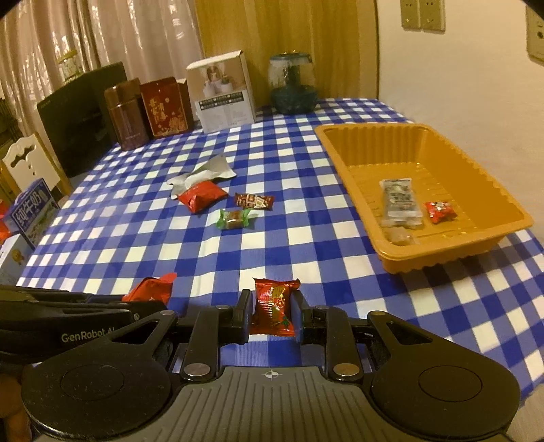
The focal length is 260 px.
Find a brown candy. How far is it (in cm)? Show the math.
Pixel: (255, 201)
Edge pixels: (234, 199), (273, 203)
Span in pixels = √((273 − 234)² + (203 − 199)²) = 39 px
True span ≈ 5.3 cm
Distance from the camera = focal length × true span ÷ span in pixels = 260 × 5.3 ÷ 39 = 35.3 cm
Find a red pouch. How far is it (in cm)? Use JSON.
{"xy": [202, 196], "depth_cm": 35.3}
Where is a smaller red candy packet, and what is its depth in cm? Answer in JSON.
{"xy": [274, 304], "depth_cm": 13.6}
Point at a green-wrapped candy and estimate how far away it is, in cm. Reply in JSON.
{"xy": [235, 218], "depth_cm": 31.1}
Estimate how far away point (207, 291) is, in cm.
25.2
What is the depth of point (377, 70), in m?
0.607
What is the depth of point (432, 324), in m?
0.186
